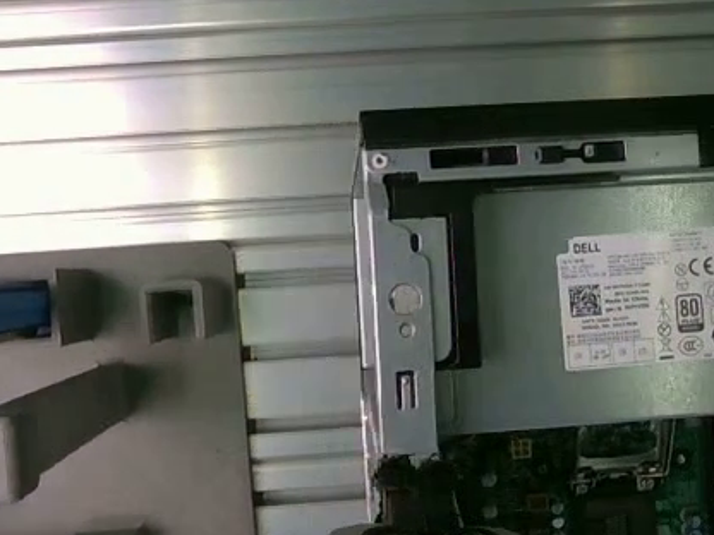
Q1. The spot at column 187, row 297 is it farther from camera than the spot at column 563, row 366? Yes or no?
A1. yes

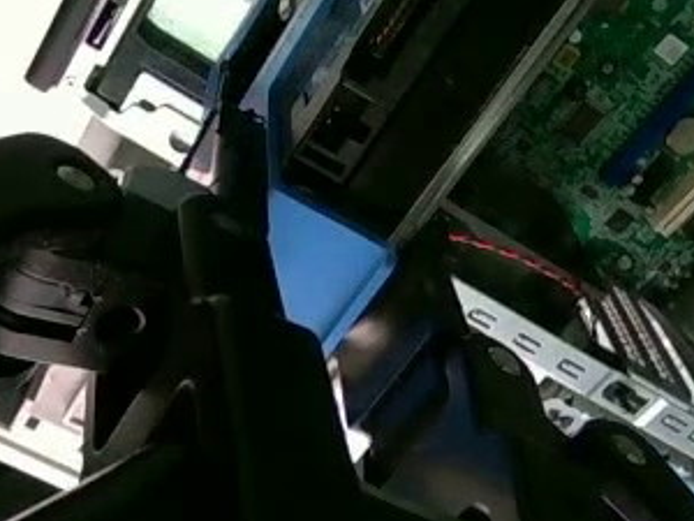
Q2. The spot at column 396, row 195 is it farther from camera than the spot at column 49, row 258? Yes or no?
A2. yes

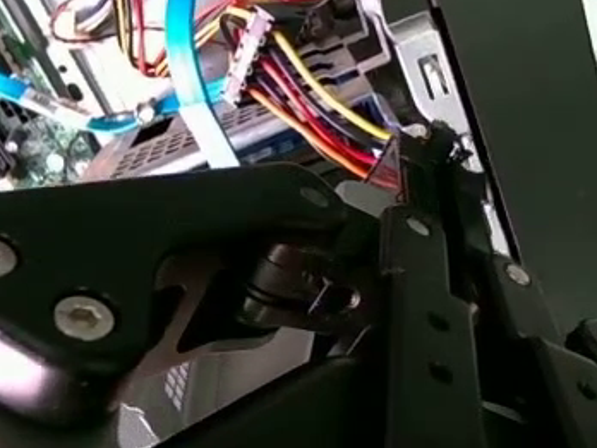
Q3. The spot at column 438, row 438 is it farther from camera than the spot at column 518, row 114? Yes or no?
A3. no

